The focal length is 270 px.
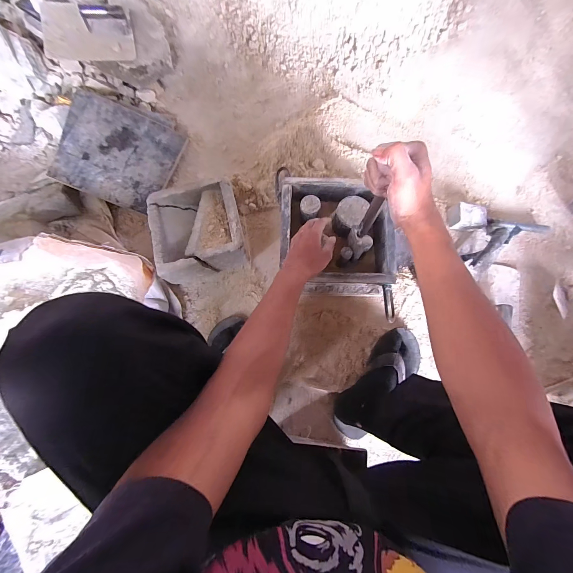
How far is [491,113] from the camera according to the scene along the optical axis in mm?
773

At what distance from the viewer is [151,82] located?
2.514 ft

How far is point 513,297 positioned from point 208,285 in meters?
0.757

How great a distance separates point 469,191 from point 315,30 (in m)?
0.632

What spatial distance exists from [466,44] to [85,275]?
123.5cm

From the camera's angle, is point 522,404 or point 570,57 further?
point 570,57

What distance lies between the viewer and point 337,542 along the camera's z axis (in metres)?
0.245

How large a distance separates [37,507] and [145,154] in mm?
872

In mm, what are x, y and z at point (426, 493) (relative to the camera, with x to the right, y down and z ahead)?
(216, 319, 413)

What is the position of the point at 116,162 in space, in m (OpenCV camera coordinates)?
(-0.438, -0.319, 0.706)

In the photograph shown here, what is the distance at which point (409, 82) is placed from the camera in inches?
31.26

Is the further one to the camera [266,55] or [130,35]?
[266,55]

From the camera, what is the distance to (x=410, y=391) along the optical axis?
48.3 cm

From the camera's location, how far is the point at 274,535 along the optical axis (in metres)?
0.240

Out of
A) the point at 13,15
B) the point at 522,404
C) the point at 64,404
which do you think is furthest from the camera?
the point at 13,15

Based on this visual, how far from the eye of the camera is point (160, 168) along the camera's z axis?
2.408 feet

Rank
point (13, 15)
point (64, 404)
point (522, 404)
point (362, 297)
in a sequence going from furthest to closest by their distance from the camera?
1. point (13, 15)
2. point (362, 297)
3. point (522, 404)
4. point (64, 404)

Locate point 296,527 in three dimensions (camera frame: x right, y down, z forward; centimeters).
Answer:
(0.9, 22.0, 24.5)

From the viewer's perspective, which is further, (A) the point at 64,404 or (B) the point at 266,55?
(B) the point at 266,55

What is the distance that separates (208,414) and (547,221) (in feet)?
3.132

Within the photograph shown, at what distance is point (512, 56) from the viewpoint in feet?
2.629

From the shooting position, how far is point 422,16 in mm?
775

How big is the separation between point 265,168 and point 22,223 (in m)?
0.648
